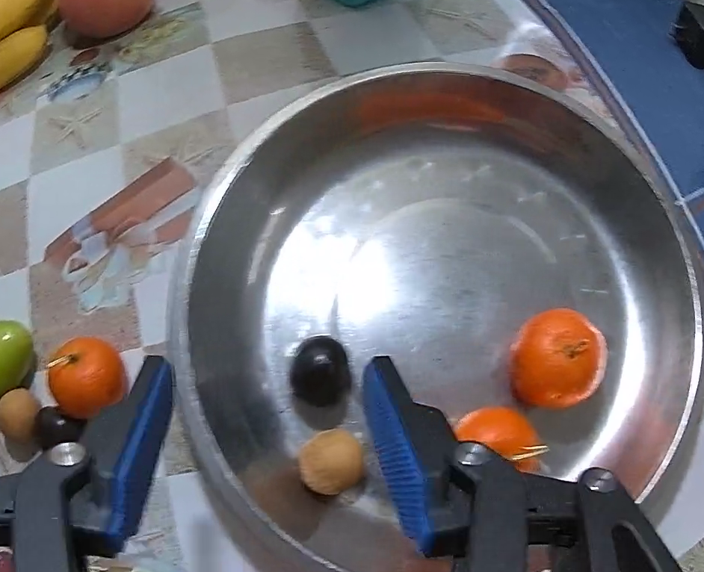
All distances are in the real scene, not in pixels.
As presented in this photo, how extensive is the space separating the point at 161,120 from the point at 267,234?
10.6 centimetres

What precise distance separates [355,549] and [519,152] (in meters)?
0.197

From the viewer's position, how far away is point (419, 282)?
206 millimetres

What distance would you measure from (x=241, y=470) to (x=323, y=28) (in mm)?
256

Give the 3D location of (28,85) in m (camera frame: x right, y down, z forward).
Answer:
(-0.238, -0.151, 0.257)

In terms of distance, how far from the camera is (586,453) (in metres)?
0.177

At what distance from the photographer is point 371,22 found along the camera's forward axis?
26.3 cm

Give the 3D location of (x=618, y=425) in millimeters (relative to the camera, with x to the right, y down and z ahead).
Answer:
(124, 64, 178)

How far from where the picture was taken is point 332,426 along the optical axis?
0.186m

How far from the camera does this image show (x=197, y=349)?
6.63 inches

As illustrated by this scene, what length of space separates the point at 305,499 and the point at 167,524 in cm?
6.4

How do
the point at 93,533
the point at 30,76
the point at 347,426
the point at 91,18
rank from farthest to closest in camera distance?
the point at 30,76
the point at 91,18
the point at 347,426
the point at 93,533

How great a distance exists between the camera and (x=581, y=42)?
25.9 centimetres

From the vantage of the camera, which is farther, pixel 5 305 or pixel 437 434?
pixel 5 305

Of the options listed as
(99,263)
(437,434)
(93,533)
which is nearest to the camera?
(93,533)

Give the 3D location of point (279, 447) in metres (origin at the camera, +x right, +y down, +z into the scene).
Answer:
(-0.028, 0.066, 0.177)

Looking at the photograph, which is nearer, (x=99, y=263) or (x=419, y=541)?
(x=419, y=541)

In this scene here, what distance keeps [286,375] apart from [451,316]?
0.250ft

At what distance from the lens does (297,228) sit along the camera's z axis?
21.2 centimetres

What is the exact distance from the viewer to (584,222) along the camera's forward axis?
0.212 meters

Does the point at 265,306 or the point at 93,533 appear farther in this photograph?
the point at 265,306

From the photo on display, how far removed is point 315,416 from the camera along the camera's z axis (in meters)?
0.187

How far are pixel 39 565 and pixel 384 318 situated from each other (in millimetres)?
168
